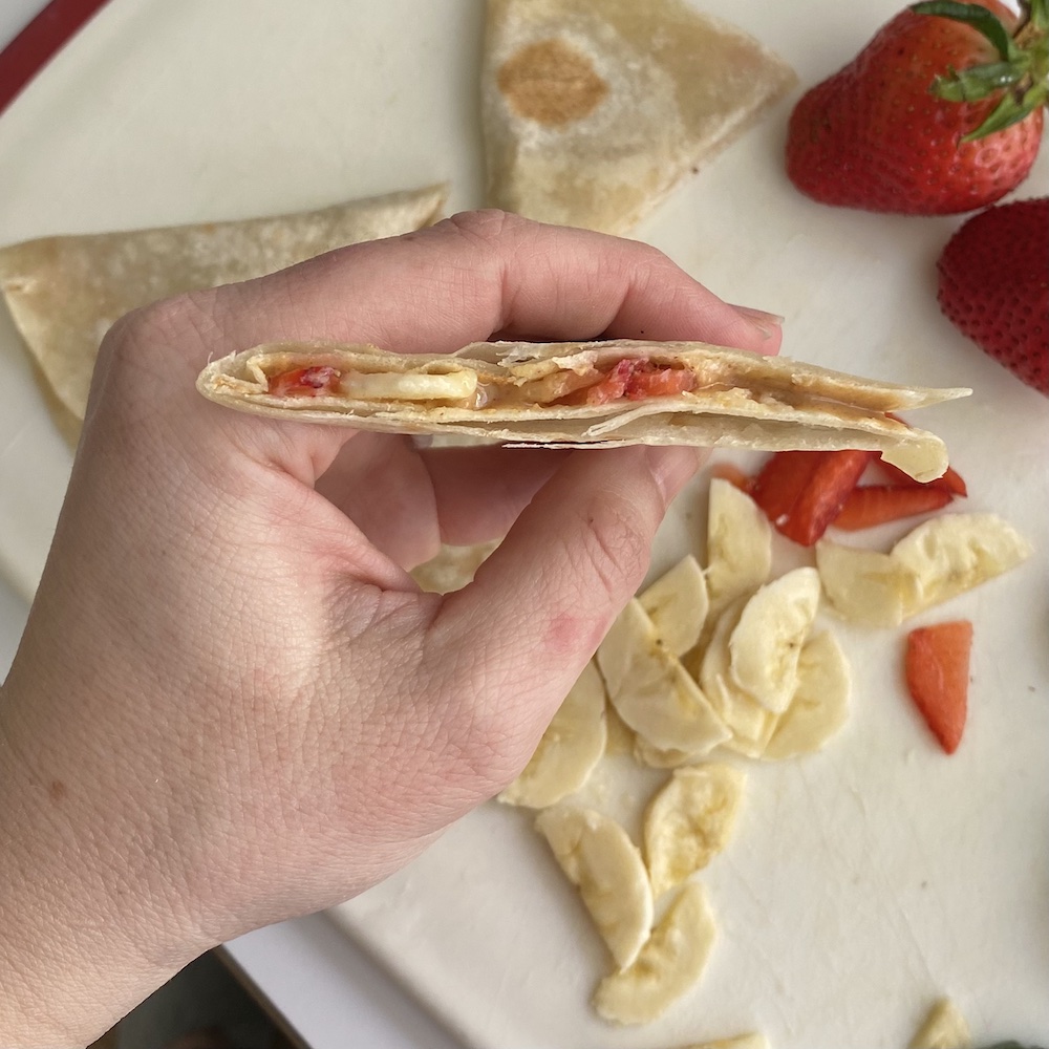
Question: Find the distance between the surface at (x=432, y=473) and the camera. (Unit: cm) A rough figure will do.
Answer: Approximately 30 cm

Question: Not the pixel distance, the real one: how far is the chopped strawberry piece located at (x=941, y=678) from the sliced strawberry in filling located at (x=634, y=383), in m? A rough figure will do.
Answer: Approximately 0.12 m

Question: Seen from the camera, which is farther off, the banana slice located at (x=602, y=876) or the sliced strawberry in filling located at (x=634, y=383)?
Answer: The banana slice

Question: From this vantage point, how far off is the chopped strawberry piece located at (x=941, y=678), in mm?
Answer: Approximately 306 mm

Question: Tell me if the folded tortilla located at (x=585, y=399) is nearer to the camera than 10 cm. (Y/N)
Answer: N

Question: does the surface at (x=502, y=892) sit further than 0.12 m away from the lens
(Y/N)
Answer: Y

